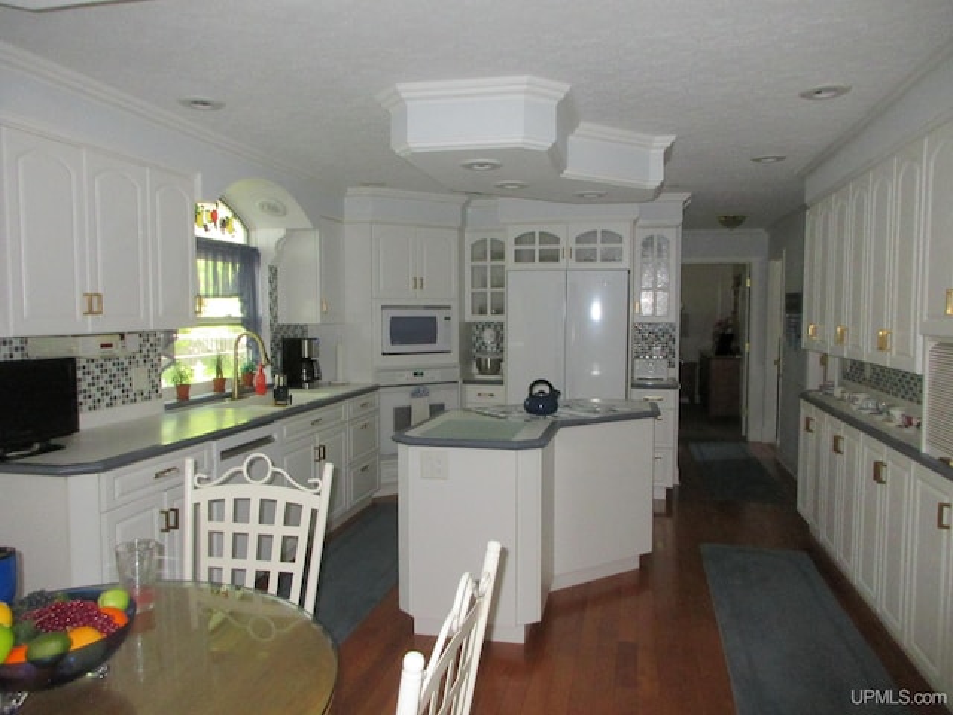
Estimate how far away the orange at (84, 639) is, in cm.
124.3
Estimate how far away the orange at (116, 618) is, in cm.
134.9
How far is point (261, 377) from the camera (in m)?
4.570
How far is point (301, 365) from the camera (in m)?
4.996
